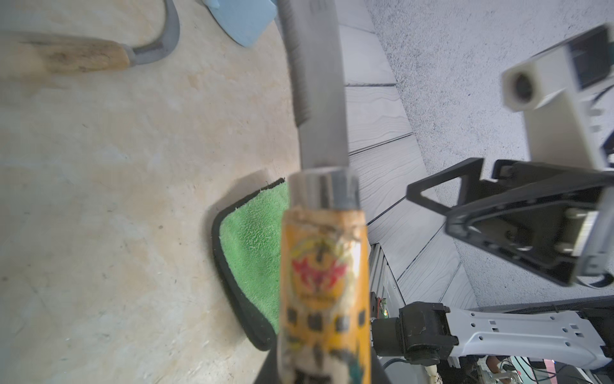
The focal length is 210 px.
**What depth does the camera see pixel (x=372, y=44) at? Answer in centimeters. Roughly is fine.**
54 cm.

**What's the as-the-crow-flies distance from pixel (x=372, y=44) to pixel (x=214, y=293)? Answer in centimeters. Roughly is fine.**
61 cm.

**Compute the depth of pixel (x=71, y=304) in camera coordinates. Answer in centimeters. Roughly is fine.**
13 cm.

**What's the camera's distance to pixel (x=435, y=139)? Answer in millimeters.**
549 mm.

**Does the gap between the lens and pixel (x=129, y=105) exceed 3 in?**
Yep.

